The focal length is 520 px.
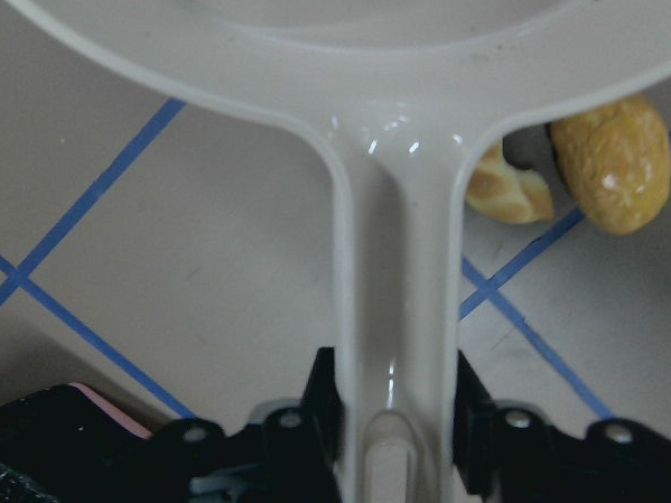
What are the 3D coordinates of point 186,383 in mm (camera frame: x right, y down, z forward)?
(-110, 97, 384)

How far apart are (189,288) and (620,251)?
11.90 inches

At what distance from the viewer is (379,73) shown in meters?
0.154

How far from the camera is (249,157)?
0.341 m

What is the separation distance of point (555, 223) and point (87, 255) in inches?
12.71

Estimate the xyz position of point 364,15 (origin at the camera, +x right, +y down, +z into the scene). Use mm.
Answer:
(9, -74, 163)

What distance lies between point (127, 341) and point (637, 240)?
36.9cm

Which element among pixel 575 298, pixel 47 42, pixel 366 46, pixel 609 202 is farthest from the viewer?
pixel 575 298

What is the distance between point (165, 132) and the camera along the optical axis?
339 millimetres

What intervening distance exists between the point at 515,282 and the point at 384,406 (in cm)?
25.1

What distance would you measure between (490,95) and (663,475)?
0.324 feet

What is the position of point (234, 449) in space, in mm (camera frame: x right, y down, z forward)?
(-19, 38, 100)

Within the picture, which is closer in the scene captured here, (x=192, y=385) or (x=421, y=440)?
(x=421, y=440)

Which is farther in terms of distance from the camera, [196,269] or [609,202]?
[196,269]

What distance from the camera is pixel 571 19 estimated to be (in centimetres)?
15.5

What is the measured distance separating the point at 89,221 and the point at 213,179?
0.300ft

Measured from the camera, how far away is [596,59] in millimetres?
139

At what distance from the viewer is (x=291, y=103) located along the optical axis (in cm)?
13.8

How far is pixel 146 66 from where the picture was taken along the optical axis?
125 millimetres

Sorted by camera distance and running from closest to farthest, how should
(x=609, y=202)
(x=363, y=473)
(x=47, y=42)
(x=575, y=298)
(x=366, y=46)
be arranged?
(x=363, y=473) → (x=366, y=46) → (x=609, y=202) → (x=47, y=42) → (x=575, y=298)

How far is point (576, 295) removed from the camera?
364 mm

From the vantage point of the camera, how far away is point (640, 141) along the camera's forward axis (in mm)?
276

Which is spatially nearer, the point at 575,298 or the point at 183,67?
the point at 183,67
